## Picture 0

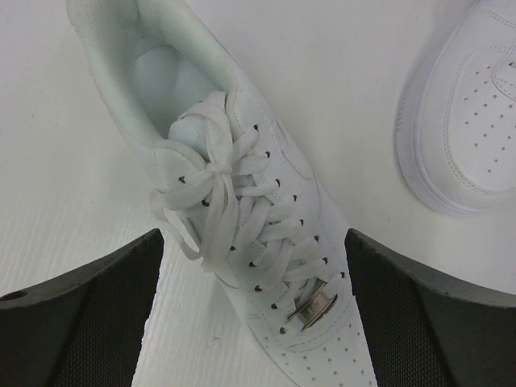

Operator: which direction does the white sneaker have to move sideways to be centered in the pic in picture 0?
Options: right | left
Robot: left
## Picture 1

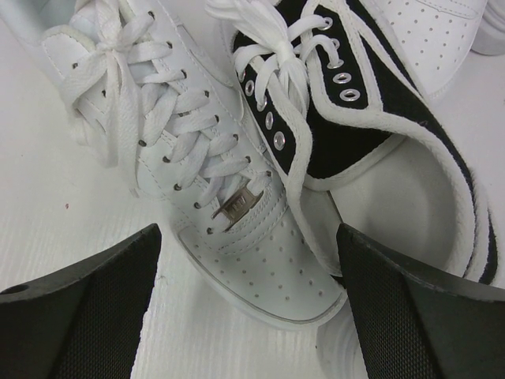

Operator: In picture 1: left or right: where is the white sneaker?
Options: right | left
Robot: left
